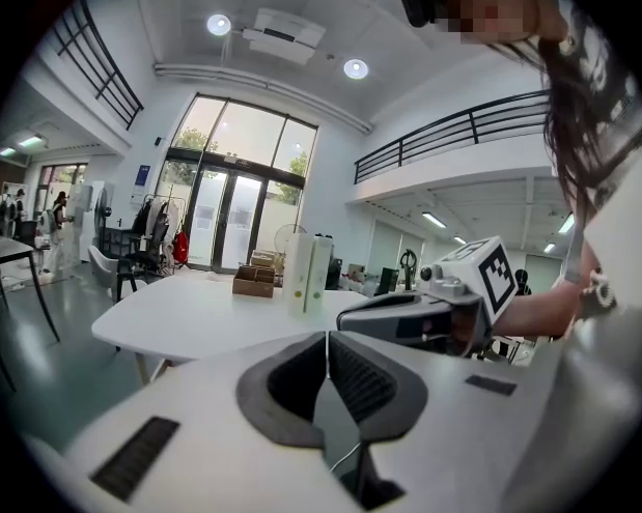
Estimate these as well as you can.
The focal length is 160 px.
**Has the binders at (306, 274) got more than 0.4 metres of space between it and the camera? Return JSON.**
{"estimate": true}

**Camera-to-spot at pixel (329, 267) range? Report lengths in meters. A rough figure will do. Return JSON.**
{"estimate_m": 3.4}

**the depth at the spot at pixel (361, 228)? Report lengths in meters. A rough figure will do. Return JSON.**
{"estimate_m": 4.5}

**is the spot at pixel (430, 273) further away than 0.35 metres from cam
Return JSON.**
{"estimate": false}

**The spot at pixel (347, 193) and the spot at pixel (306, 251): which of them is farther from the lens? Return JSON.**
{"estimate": "spot at pixel (347, 193)"}

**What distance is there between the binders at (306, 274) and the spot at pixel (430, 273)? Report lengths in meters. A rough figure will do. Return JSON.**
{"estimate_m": 0.5}

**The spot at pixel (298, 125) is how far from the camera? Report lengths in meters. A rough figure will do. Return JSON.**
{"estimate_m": 3.6}

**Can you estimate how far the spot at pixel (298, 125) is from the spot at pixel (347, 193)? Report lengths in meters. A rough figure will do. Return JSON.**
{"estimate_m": 2.4}

